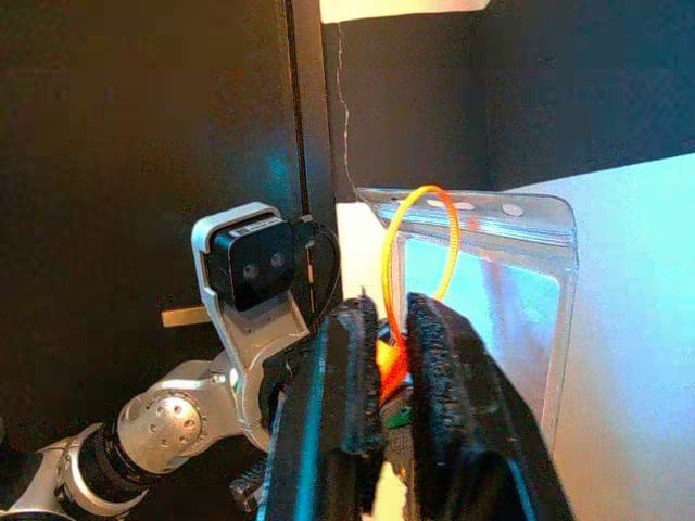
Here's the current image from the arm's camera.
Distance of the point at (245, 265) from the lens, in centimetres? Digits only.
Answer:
20
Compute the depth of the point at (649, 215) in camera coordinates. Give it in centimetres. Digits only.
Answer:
30
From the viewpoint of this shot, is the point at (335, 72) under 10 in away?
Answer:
nope
